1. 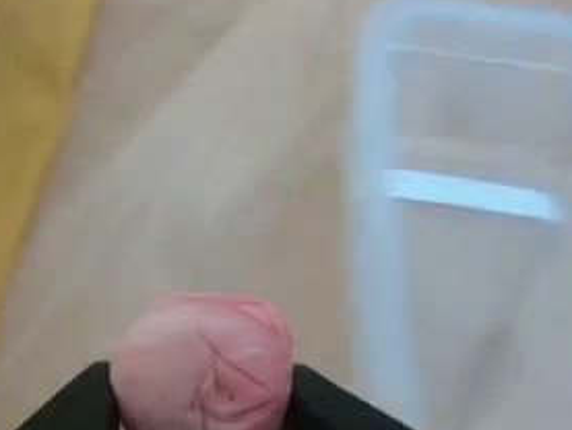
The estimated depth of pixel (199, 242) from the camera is 0.22 m.
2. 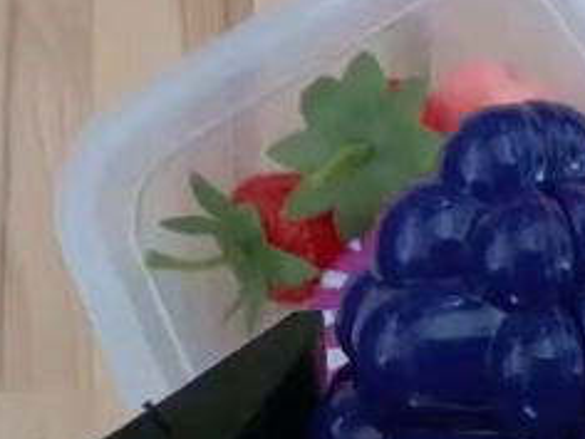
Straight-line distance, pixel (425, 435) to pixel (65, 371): 0.16 m.
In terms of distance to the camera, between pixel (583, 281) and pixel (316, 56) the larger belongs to pixel (316, 56).
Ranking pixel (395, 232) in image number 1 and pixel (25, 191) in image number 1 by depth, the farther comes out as pixel (395, 232) in image number 1.
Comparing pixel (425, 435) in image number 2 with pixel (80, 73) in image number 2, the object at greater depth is pixel (80, 73) in image number 2.
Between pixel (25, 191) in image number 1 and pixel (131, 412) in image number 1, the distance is 0.13 m.
